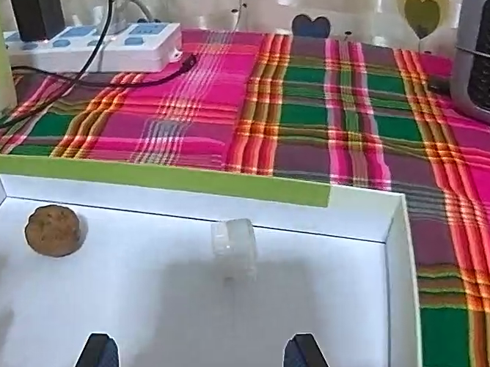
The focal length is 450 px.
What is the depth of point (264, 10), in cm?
46.9
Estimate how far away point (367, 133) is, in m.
0.314
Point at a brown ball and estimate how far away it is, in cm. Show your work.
Location: (55, 228)
Edge pixels: (53, 205), (53, 256)
Size in the image = 256 − 205 = 51 px
True size ≈ 2.7 cm
Depth = focal length × true size / size in the image = 450 × 2.7 / 51 = 23.8 cm
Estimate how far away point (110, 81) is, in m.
0.395
